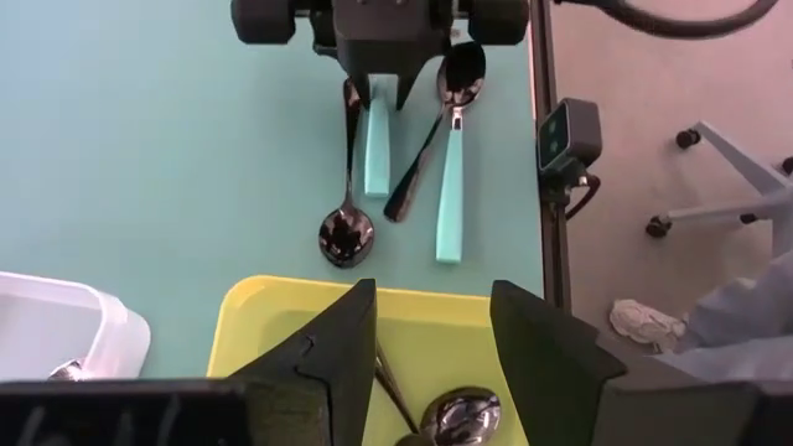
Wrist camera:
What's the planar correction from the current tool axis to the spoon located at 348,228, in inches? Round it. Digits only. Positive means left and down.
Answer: 2, 2
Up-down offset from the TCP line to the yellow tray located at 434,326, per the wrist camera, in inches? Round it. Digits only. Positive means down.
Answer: 4
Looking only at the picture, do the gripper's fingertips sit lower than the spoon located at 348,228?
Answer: yes
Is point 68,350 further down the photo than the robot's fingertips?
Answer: yes
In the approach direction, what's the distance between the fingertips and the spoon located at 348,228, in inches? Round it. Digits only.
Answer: 7
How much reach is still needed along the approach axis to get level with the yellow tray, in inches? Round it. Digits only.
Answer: 6
